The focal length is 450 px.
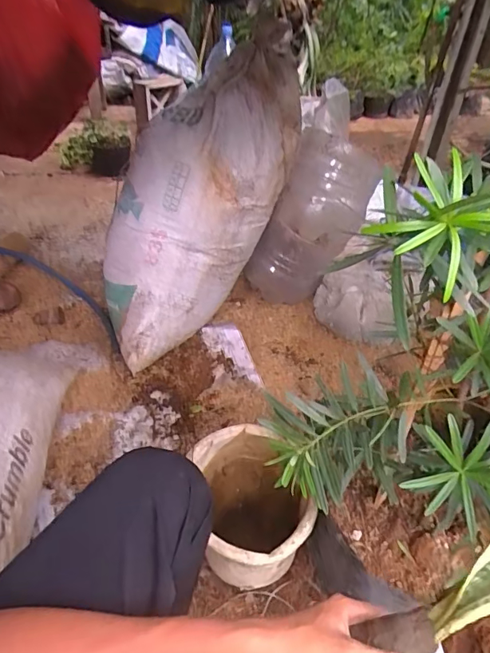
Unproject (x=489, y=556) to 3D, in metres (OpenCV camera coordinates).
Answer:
(0.204, 0.192, 0.378)

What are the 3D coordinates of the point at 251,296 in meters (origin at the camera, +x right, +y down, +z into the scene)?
(0.020, -0.088, 1.334)

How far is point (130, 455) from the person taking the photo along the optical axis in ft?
1.542

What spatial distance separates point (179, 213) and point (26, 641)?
79.9 cm

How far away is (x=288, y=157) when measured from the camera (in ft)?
3.312

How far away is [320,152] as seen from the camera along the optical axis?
3.390 ft

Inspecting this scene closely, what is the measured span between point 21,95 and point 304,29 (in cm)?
168.3

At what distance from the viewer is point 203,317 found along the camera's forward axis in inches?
44.26

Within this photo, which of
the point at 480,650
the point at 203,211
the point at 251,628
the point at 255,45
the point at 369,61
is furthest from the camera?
the point at 369,61

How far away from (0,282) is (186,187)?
611 millimetres

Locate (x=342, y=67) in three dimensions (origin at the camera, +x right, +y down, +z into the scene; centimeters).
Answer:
(49.7, -131.8, 231.1)

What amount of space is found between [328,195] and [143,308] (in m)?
0.530

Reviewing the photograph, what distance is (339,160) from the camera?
1045 millimetres

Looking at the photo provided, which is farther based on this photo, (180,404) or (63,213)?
(63,213)

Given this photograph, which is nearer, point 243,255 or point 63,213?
point 243,255

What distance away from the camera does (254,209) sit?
3.382 feet

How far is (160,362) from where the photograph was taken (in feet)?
3.692

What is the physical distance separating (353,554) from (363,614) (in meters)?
0.206

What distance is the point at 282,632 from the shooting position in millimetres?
362

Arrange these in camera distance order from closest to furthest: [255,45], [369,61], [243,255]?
[255,45] → [243,255] → [369,61]

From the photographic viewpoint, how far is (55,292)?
4.250 feet

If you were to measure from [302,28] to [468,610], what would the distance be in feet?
8.262

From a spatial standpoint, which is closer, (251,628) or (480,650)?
(251,628)
